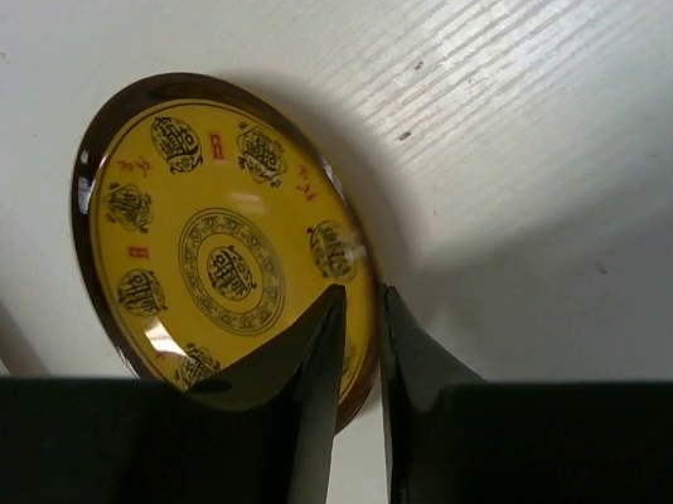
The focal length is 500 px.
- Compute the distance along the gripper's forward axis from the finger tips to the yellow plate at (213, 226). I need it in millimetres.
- 49 mm
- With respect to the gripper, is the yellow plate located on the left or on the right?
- Left
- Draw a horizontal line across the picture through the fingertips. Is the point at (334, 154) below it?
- No
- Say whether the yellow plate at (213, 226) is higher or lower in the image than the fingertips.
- Higher
